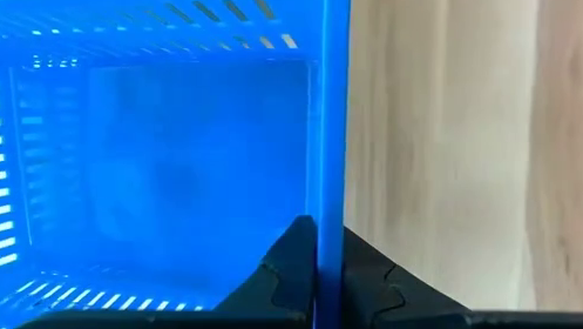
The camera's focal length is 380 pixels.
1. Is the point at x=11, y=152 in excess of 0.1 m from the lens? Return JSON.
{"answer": true}
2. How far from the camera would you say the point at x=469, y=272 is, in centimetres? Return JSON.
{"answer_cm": 21}
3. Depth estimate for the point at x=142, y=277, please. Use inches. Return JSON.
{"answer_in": 7}
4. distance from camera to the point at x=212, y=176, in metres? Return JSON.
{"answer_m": 0.17}
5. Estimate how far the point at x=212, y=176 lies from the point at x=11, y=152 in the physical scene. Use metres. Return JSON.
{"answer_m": 0.11}
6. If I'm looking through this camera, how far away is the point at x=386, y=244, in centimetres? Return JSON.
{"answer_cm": 22}
